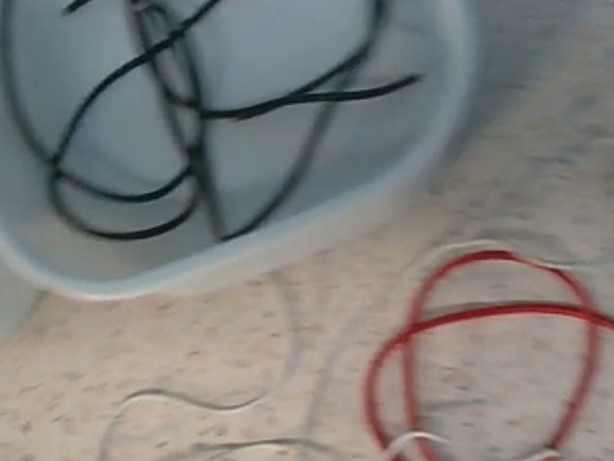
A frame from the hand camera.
the spot at (586,178) depth - 26.2 centimeters.
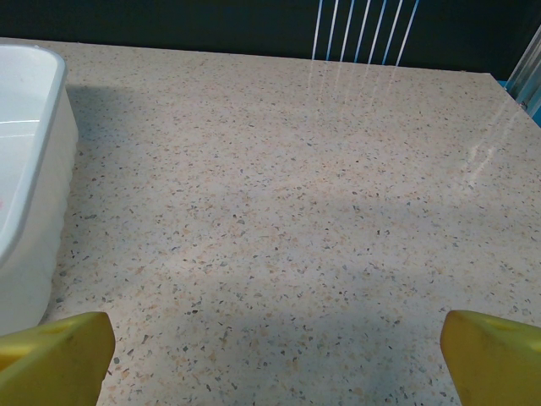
the spot at (429,15) depth - 38.6 centimeters.
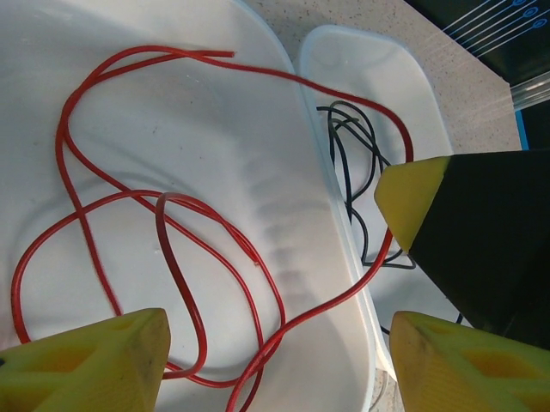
the spot at (408,117) depth - 30.7 centimeters.
